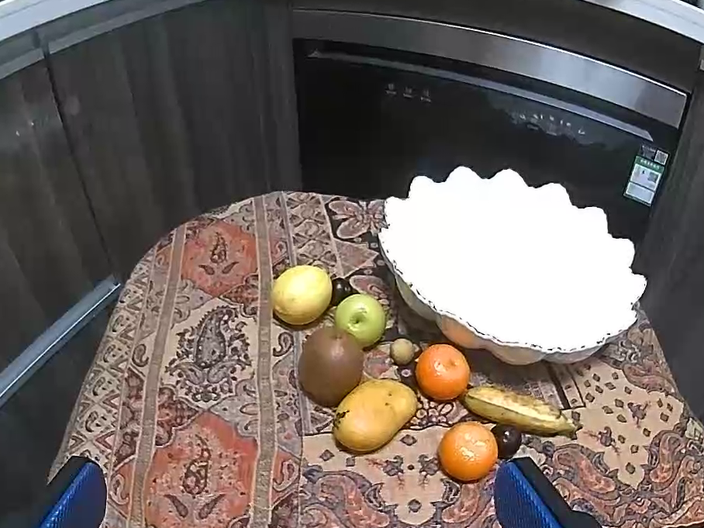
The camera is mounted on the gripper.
Q1. If the image's left-right axis were kept as is, which side of the brown kiwi near (329, 370) would the orange near (467, 447) be on: left or right?
A1. right

Q2. If the photo were cut vertically halfway between the orange near (467, 447) and the green apple near (359, 314), would the green apple near (359, 314) be on the left or right piece?
A2. left

